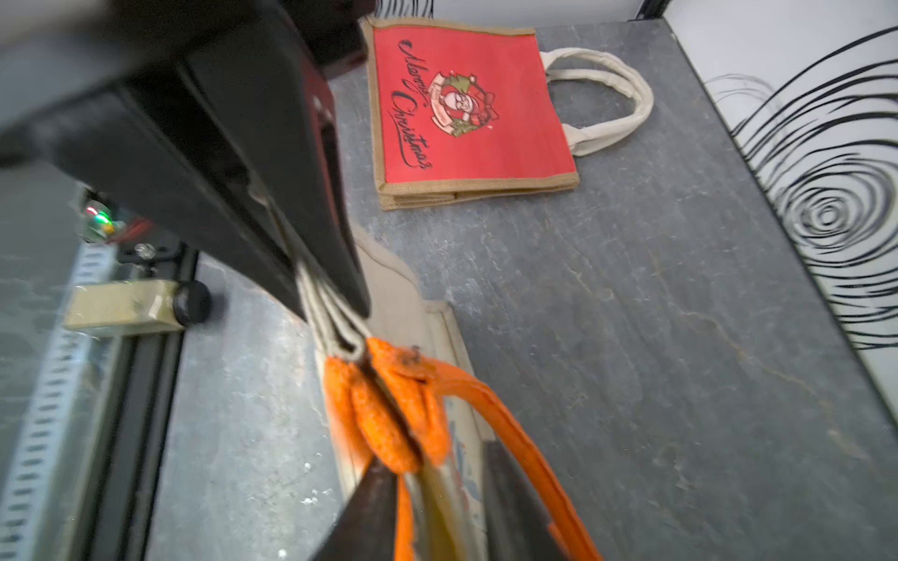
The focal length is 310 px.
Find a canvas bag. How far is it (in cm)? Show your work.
Pixel: (469, 133)
Endpoints: (371, 114), (651, 92)
Span in pixels = sqrt((651 - 371)^2 + (114 - 92)^2) = 281 px
Actual span: about 37.8 cm
Distance = focal length * actual span / span in pixels = 310 * 37.8 / 281 = 41.7 cm
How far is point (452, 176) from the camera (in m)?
0.375
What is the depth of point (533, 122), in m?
0.418
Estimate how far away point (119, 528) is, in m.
0.273
